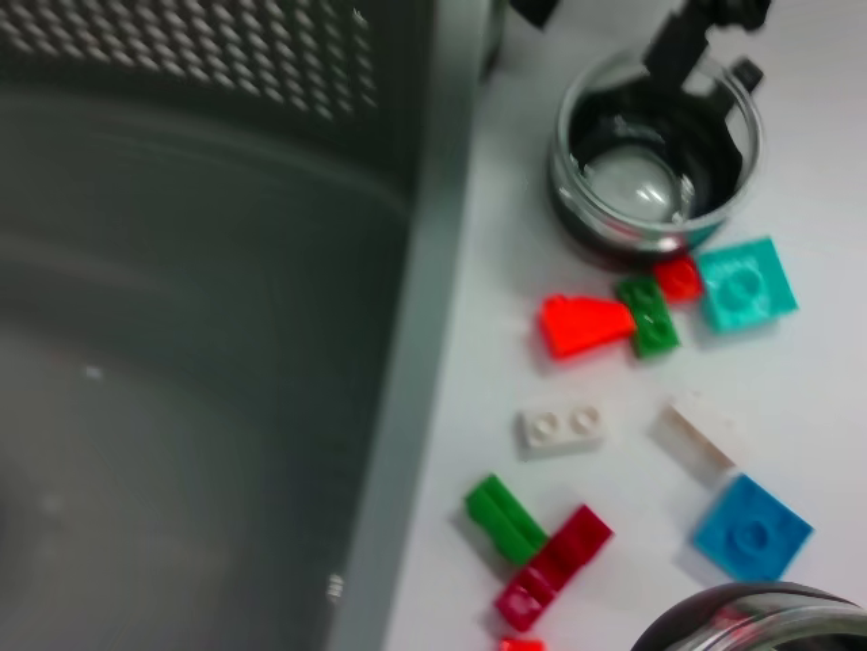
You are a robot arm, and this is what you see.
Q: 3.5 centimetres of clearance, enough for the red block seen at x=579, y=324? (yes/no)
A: Yes.
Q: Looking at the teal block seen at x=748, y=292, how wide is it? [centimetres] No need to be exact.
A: 3 centimetres.
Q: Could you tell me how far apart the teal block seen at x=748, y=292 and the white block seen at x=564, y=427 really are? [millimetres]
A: 93 millimetres.
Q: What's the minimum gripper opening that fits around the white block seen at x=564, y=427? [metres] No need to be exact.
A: 0.02 metres.
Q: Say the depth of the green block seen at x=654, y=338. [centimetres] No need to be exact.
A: 32 centimetres.
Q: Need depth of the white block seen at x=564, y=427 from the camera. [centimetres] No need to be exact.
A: 32 centimetres.
